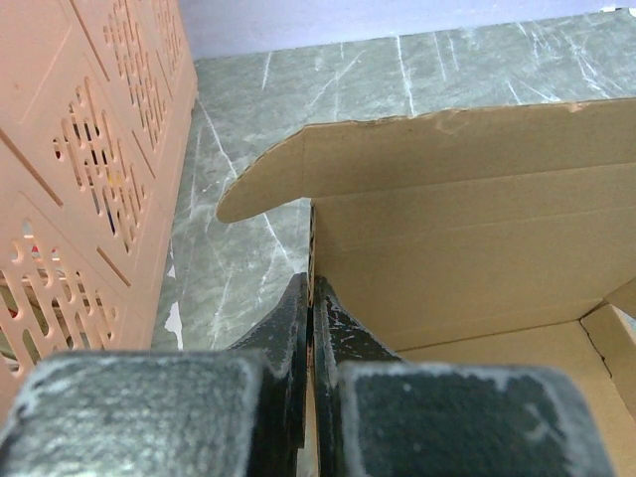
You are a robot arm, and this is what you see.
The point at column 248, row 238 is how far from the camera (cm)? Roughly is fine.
approximately 29 centimetres
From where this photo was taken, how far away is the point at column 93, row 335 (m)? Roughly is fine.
approximately 0.18 metres
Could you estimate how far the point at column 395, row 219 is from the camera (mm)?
approximately 152 millimetres
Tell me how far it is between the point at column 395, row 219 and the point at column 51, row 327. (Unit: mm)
approximately 139 millimetres
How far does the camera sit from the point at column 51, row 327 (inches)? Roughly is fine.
approximately 6 inches
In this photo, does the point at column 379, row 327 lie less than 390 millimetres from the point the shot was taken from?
yes
